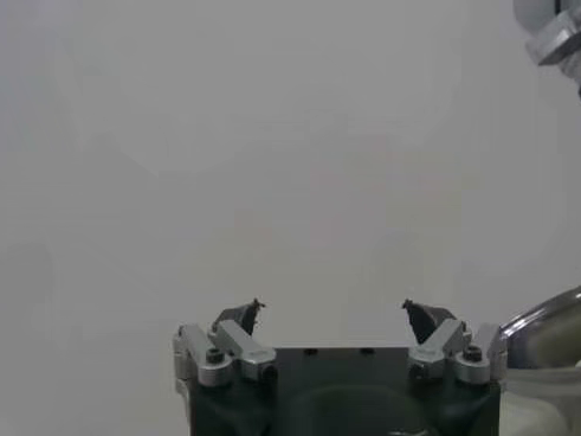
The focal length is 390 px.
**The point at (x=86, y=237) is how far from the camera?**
627 mm

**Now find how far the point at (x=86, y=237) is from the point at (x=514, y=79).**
774 mm

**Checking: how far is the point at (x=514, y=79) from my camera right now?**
673 mm

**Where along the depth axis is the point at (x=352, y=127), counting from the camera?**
662 mm

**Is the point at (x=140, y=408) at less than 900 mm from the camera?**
yes

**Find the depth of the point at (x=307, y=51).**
679 mm

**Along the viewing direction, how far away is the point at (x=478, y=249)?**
622 mm

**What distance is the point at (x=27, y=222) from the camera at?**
627 mm

